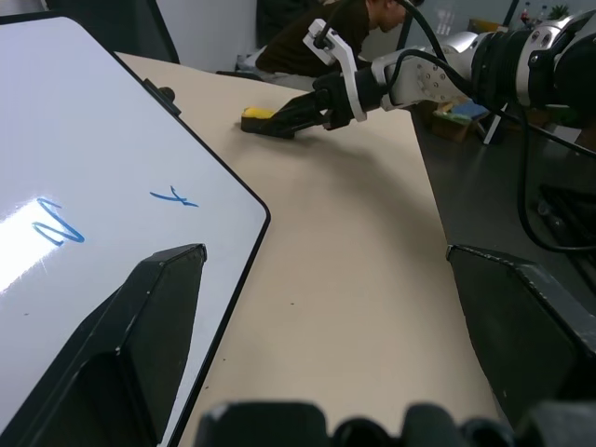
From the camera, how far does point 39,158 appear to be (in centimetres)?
17.3

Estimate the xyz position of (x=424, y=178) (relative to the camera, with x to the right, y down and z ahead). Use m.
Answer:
(0.147, -0.057, 0.423)

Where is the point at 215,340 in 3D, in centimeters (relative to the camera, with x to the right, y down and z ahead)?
(-4.6, 6.3, 20.0)

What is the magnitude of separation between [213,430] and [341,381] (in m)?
0.17

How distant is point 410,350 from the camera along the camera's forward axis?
227 millimetres

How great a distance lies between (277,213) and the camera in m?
0.32

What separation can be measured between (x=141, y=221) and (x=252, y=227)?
0.10 m

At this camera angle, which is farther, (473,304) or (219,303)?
(219,303)

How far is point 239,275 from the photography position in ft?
0.79

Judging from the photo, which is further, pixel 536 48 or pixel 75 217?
pixel 536 48

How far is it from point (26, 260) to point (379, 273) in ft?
0.72

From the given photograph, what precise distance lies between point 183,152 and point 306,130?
0.24 metres

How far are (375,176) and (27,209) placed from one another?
327 mm

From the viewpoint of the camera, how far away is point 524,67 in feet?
0.96

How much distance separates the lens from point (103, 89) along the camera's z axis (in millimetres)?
232

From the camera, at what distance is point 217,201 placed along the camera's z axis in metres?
0.27

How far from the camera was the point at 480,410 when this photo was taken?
0.20 m

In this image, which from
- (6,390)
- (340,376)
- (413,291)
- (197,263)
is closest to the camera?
(197,263)

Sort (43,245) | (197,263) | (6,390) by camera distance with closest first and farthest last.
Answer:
1. (197,263)
2. (6,390)
3. (43,245)

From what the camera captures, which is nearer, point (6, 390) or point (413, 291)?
point (6, 390)

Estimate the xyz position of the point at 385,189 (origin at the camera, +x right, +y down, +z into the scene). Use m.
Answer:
(0.092, -0.040, 0.387)

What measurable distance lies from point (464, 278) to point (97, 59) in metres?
0.26

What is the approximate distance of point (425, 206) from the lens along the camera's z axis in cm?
37.3
